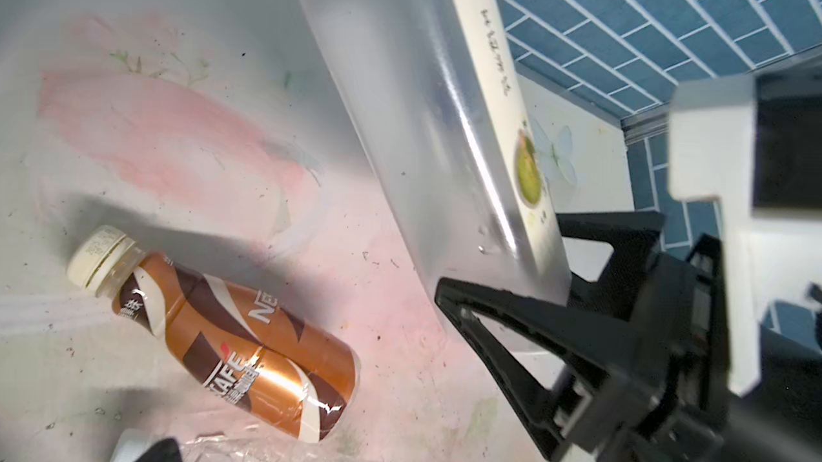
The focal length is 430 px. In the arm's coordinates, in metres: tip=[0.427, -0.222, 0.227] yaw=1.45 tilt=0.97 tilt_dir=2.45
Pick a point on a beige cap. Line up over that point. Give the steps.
Beige cap: at (106, 244)
Going straight down, the gripper lands at: (158, 390)
Offset right in the picture ≈ -0.042 m
Offset up in the picture ≈ 0.071 m
Picture right, in the arm's axes = (cos(yaw), sin(yaw)) = (cos(1.45), sin(1.45)) = (0.121, 0.993)
Picture up, in the arm's axes = (-sin(yaw), cos(yaw)) = (-0.993, 0.121)
Move = offset right · picture right + offset up · picture up = -0.042 · (0.121, 0.993) + 0.071 · (-0.993, 0.121) = (-0.076, -0.033) m
New position = tip + move = (0.427, -0.222) + (-0.076, -0.033) = (0.351, -0.255) m
Distance to move = √((-0.076)² + (-0.033)²) = 0.083 m
Lined up already (within 0.02 m)? 0.083 ≥ 0.02, so no
